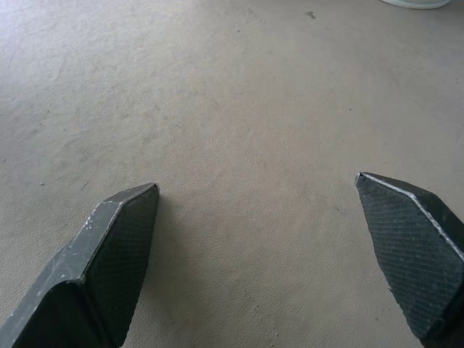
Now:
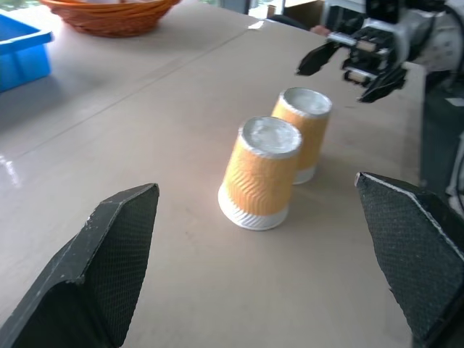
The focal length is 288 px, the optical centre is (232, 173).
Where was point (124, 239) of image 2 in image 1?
on the gripper
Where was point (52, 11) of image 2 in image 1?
out of view
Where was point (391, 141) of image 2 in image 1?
out of view
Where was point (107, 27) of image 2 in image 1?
out of view
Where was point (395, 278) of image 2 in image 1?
on the gripper
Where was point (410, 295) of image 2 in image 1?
on the gripper
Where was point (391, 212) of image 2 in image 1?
on the gripper
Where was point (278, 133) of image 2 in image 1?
out of view
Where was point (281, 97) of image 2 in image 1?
out of view
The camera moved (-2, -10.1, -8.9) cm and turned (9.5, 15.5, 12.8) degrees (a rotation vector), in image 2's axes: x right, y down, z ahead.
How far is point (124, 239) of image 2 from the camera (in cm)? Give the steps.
Match in image 1: it moves with the camera, so can't triangulate
Estimated depth ≈ 7.2 cm
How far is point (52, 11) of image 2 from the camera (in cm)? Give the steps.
Match in image 1: out of view, so can't triangulate
Estimated depth ≈ 46.4 cm
